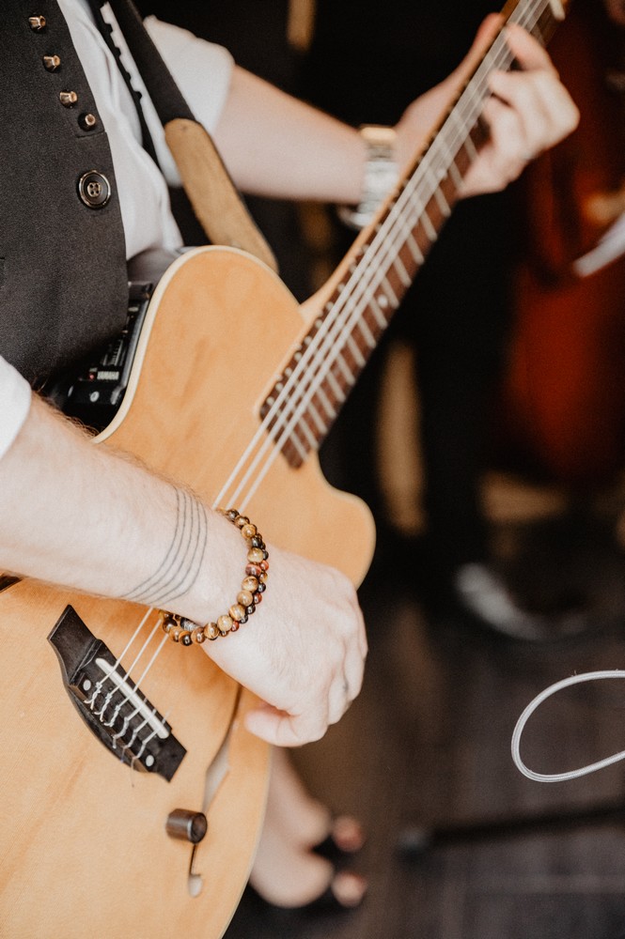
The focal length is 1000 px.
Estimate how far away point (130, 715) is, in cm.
71.5
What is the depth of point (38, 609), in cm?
66.9
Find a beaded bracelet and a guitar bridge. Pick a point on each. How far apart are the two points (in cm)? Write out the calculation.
Beaded bracelet: at (243, 594), depth ≈ 68.0 cm
Guitar bridge: at (112, 701), depth ≈ 70.4 cm
Gap across the image ≈ 12.2 cm
Depth gap = 70.4 − 68.0 = 2.4 cm
Total distance = √(gap across the image² + depth gap²) = √(12.2² + 2.4²) = 12.4 cm
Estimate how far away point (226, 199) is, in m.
0.860
